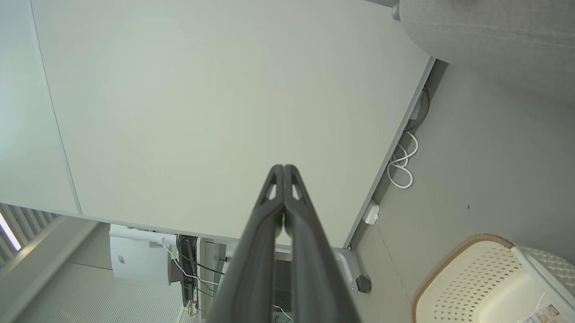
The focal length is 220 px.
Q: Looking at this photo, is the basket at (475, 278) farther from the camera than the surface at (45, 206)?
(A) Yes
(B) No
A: (B)
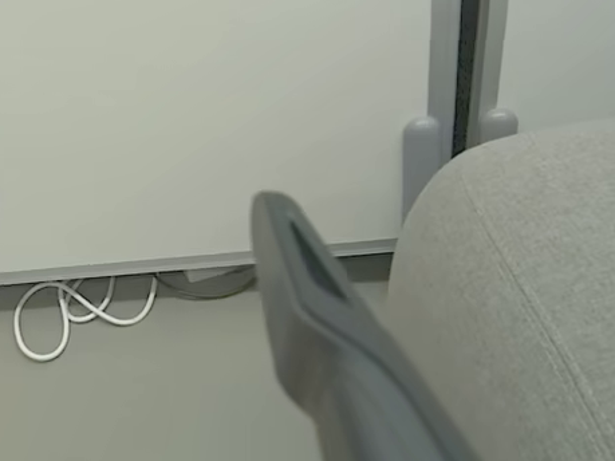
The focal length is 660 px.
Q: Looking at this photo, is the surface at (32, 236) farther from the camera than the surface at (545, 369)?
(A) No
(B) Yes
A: (B)
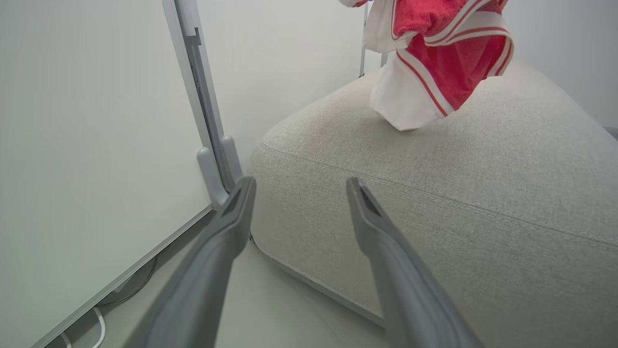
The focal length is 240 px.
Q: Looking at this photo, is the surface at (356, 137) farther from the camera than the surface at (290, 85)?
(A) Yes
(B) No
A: (B)
